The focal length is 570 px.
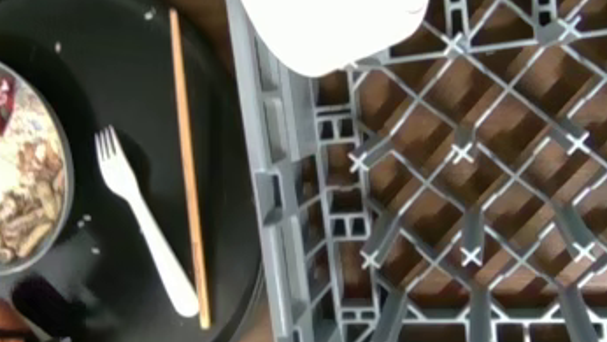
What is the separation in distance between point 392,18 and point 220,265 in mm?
265

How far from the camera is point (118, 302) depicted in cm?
47.7

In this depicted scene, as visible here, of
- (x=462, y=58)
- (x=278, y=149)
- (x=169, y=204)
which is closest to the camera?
(x=278, y=149)

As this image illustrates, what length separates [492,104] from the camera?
0.348 metres

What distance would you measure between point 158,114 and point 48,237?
14.3cm

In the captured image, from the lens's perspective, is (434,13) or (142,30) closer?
(434,13)

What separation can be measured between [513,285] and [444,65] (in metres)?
0.150

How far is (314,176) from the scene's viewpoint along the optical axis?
392 mm

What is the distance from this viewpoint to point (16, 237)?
48.0 cm

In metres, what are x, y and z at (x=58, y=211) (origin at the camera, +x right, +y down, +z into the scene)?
(-0.197, 0.032, 0.459)

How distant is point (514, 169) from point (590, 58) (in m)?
0.078

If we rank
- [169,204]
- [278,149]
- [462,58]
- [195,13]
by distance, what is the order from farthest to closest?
[169,204]
[195,13]
[462,58]
[278,149]

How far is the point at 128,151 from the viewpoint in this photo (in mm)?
445

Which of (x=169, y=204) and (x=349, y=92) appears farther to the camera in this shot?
(x=169, y=204)

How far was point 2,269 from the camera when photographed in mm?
489

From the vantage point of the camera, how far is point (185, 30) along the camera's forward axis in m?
0.407

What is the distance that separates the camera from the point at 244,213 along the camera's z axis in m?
0.424

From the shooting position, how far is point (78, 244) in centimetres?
47.7

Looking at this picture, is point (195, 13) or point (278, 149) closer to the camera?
point (278, 149)

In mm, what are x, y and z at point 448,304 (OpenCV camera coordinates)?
(98, 91, 387)

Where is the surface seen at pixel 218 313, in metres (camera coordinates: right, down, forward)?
(-0.066, 0.111, 0.447)

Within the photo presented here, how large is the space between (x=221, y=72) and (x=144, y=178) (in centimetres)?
10.7

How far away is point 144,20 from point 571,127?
0.302 m
